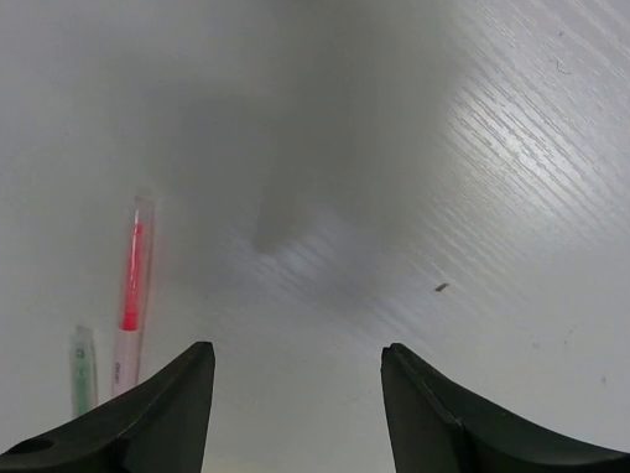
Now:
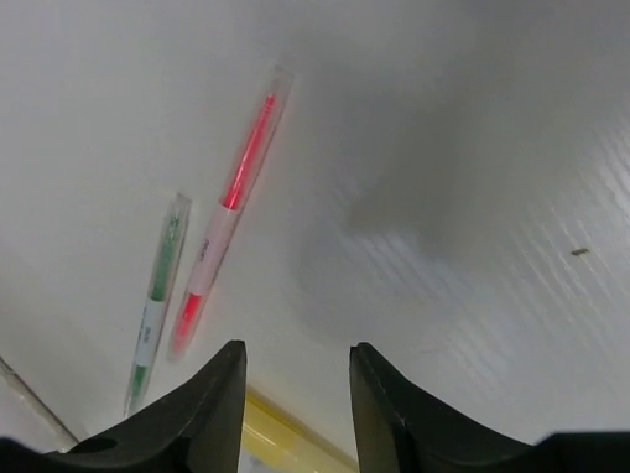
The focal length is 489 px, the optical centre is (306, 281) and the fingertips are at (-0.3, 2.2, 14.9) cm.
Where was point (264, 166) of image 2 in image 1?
[152, 283]
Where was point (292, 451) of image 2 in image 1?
out of view
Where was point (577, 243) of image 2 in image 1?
[437, 280]
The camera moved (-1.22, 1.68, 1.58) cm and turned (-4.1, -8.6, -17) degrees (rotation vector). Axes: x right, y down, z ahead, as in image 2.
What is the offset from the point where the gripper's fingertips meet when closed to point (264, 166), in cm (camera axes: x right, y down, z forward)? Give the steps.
Match in image 1: (152, 283)
Lens distortion: small
Without the rotation = (152, 283) rotated by (4.1, 8.6, 17) degrees = (239, 216)
Disparity in y = 216 − 166 = 50 px
Pixels from centre = 216 − 281 = -65 px
Depth = (focal length × move down − pixels from centre × move ahead) ÷ disparity = (489 × 1.68 − (-65) × 1.58) ÷ 50 = (821.52 − (-102.7)) ÷ 50 = 924.22 ÷ 50 = 18.5 cm
Right of the camera = (x − centre x) × depth ÷ focal length = (264 − 306) × 18.5 ÷ 489 = -1.6 cm
Down from the camera = (y − centre y) × depth ÷ focal length = (166 − 281) × 18.5 ÷ 489 = -4.4 cm
From the fingertips = (right, down, depth) − fingertips = (-1.6, -4.4, 18.5) − (-0.3, 2.2, 14.9) = (-1.3, -6.6, 3.6) cm
Would the fingertips close on that exact spot? no
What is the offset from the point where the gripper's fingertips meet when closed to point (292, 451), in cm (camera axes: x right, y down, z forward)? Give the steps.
Match in image 1: out of view, so can't triangulate
Depth by eye ≈ 23.6 cm
Right of the camera = (x − centre x) × depth ÷ focal length = (292 − 306) × 23.6 ÷ 489 = -0.7 cm
Down from the camera = (y − centre y) × depth ÷ focal length = (451 − 281) × 23.6 ÷ 489 = 8.2 cm
From the fingertips = (right, down, depth) − fingertips = (-0.7, 8.2, 23.6) − (-0.3, 2.2, 14.9) = (-0.4, 6.0, 8.7) cm
Would the fingertips close on that exact spot? no
